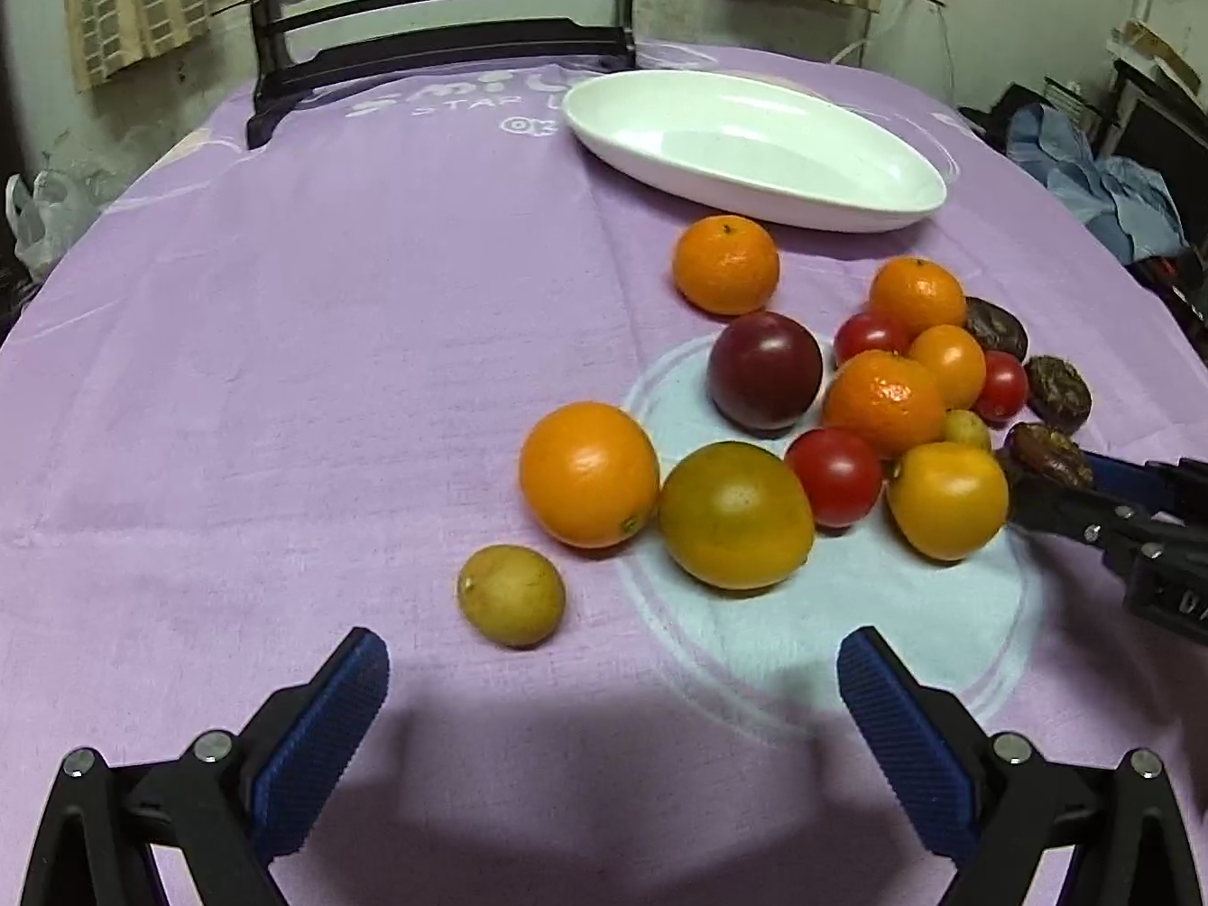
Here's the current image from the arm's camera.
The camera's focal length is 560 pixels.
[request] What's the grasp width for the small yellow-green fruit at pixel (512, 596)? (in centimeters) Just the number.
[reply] 2.7
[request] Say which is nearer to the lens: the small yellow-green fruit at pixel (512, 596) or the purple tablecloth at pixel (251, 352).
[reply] small yellow-green fruit
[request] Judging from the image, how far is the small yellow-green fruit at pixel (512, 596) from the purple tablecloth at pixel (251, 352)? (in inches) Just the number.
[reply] 6.4
